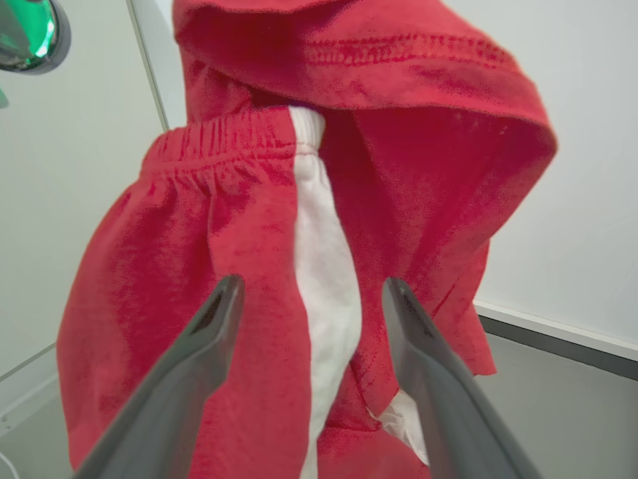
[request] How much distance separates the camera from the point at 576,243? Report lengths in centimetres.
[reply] 56 cm
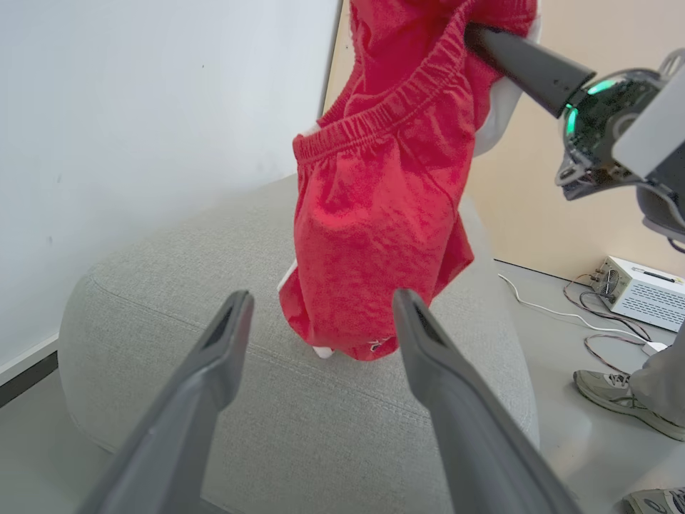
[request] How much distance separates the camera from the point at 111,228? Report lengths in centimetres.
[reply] 65 cm
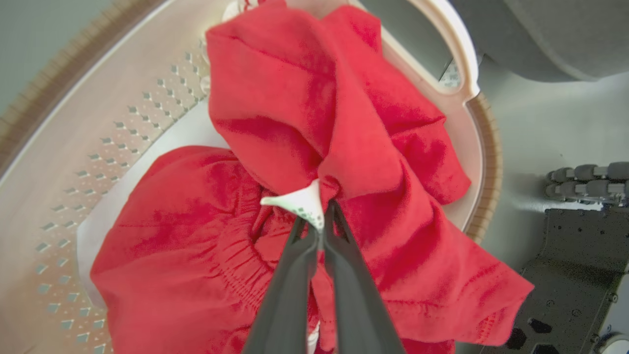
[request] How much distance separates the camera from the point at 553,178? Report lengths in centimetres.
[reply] 34 cm
